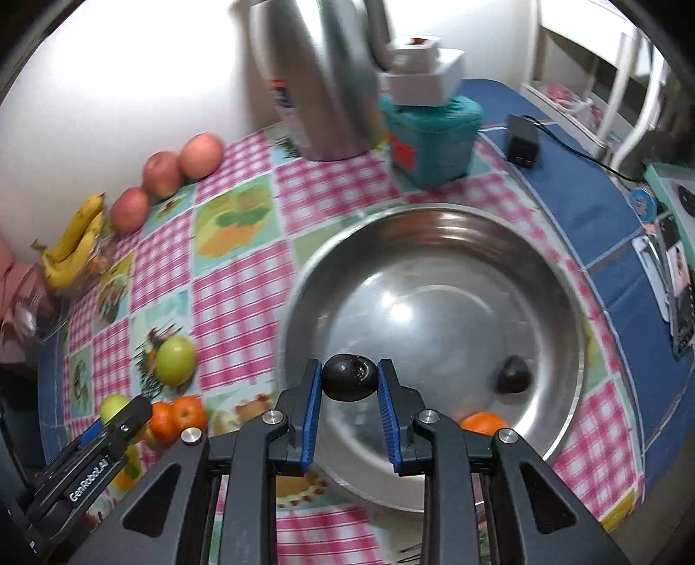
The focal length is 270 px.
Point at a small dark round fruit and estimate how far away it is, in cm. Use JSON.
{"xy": [348, 377], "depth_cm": 11.2}
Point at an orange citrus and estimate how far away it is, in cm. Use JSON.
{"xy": [482, 423], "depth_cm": 14.3}
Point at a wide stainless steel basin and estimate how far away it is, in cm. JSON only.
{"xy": [434, 226], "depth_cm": 21.0}
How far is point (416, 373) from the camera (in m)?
0.192
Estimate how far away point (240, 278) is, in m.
0.253
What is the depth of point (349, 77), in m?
0.199
